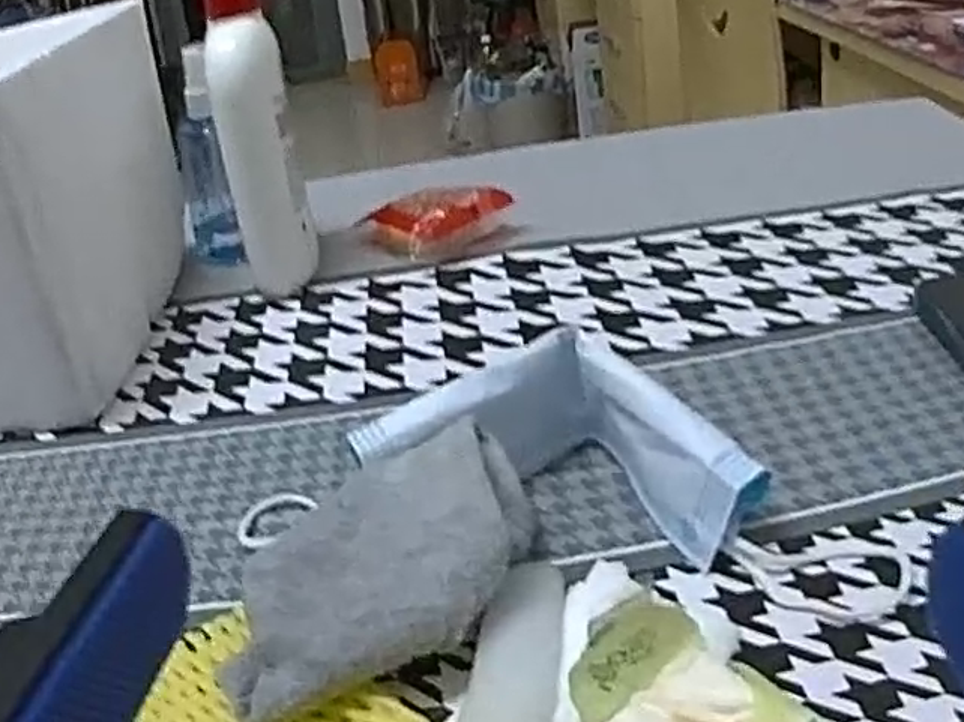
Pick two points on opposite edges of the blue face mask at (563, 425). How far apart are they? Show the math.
True size ≈ 11.0 cm
Opposite edges: (441, 390), (768, 486)
Size in pixels = √((768 - 441)² + (486 - 390)²) = 341 px
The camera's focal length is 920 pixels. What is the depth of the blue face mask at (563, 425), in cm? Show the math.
Distance from the camera = focal length · true size / size in pixels = 920 · 11.0 / 341 = 29.7 cm
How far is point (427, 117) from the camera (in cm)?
332.5
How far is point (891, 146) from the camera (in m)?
0.591
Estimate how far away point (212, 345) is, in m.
0.433
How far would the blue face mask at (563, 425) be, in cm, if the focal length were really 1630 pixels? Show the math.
Distance from the camera = focal length · true size / size in pixels = 1630 · 11.0 / 341 = 52.6 cm
